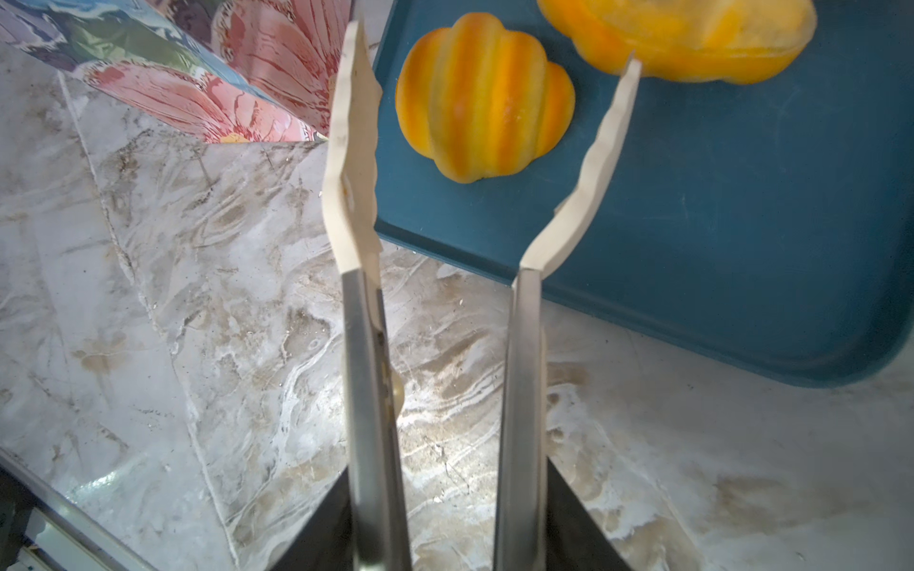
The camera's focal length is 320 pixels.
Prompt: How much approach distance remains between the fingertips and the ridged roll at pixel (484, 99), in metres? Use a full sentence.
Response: Looking down the gripper's axis, the fingertips are behind the ridged roll at pixel (484, 99) by 0.094 m.

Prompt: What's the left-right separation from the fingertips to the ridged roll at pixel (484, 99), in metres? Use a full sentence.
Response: Centering the tool tip on the ridged roll at pixel (484, 99) calls for a sideways translation of 0.017 m right.

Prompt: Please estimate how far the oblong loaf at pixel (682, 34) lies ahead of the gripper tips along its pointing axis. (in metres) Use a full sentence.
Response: Measured along the approach axis, the fingertips are short of the oblong loaf at pixel (682, 34) by 0.095 m.

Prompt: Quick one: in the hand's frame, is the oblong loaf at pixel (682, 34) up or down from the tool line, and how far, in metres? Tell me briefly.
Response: The gripper should go 0.113 m up.

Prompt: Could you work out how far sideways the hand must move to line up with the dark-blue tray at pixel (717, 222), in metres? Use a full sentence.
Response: The horizontal offset in the image from the tool tip to the dark-blue tray at pixel (717, 222) is 0.128 m right.

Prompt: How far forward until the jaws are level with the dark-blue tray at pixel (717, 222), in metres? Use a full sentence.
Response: Along the tool axis, the dark-blue tray at pixel (717, 222) sits beyond the tool tip by 0.084 m.

